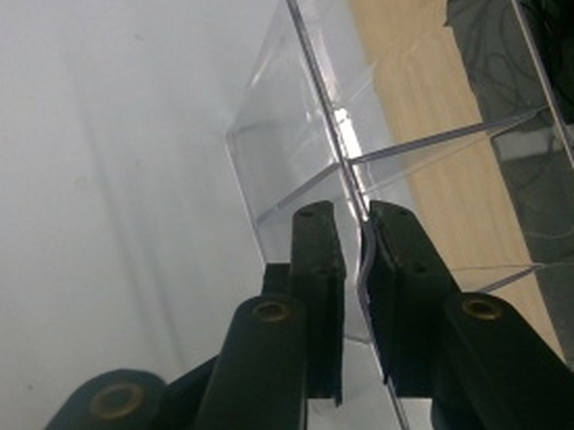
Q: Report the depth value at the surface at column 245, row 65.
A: 20.6 centimeters
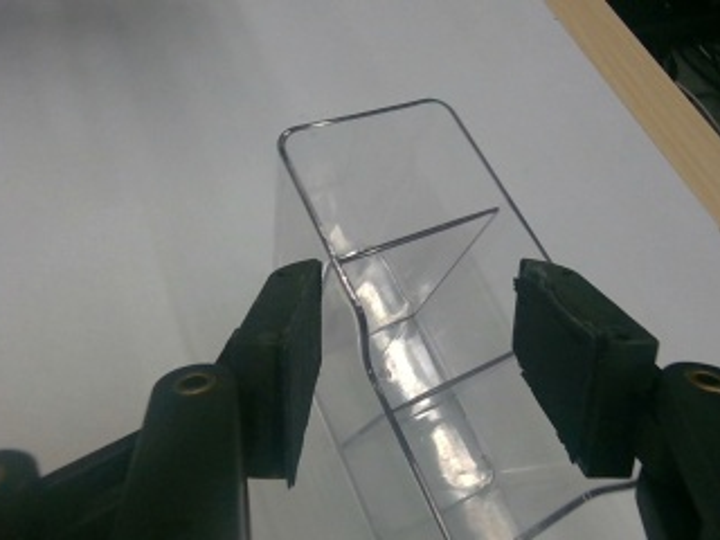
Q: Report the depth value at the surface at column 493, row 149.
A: 30.0 centimeters
